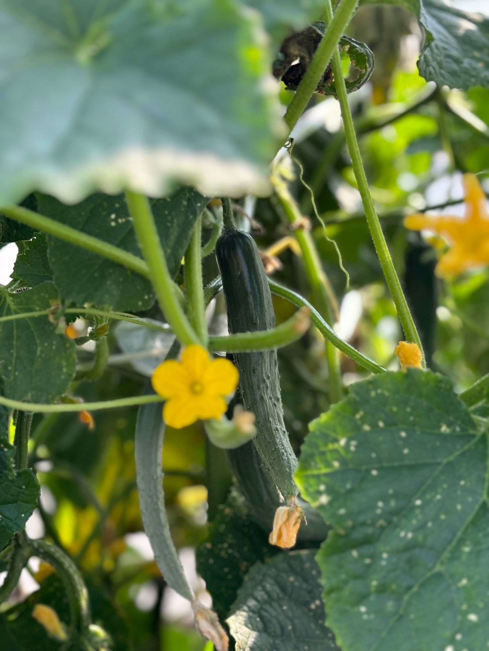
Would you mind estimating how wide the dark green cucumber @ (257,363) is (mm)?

About 30 millimetres.

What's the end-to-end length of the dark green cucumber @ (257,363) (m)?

About 0.202 metres.

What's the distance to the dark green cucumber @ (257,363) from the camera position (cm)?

About 70.0 centimetres.

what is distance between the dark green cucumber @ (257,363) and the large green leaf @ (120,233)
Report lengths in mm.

About 144 millimetres.

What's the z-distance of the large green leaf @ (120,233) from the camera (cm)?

About 62.9 centimetres.

